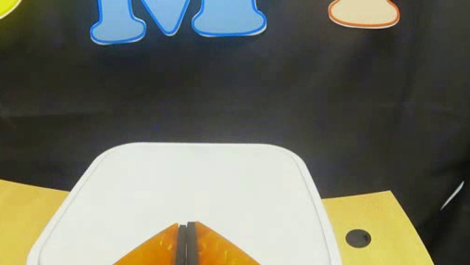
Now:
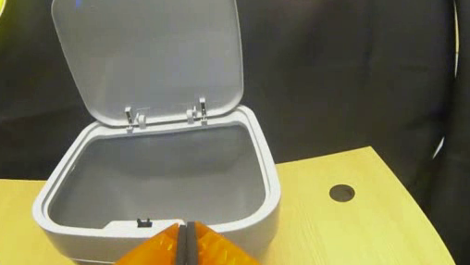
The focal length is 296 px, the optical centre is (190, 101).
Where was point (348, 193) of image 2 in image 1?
[364, 239]
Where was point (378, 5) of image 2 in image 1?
[423, 44]
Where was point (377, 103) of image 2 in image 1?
[405, 146]
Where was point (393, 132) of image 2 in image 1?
[416, 178]
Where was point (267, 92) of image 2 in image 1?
[298, 123]
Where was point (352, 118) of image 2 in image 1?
[378, 159]
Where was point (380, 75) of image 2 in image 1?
[413, 117]
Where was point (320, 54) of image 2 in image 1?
[358, 89]
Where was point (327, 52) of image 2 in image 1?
[365, 88]
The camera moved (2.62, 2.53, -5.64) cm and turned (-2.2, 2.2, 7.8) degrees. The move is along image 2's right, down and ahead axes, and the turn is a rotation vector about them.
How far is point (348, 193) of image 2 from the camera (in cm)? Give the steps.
Match in image 1: (364, 239)
Lens distortion: too large to triangulate
Depth by eye: about 50.8 cm
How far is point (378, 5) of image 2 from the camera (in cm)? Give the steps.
Match in image 1: (423, 44)
Lens distortion: too large to triangulate
Depth by eye: about 54.2 cm
